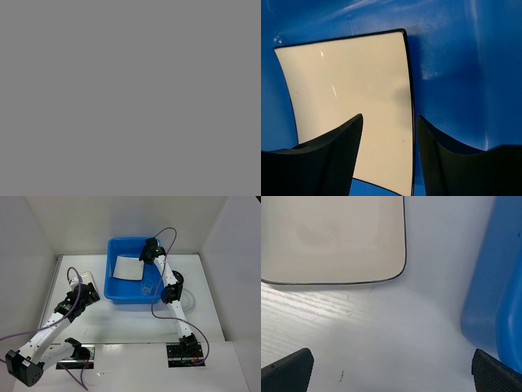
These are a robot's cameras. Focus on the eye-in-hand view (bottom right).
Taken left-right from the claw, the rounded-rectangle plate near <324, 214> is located 7.9 cm left.
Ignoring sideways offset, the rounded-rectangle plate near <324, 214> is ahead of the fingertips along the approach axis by 19.7 cm.
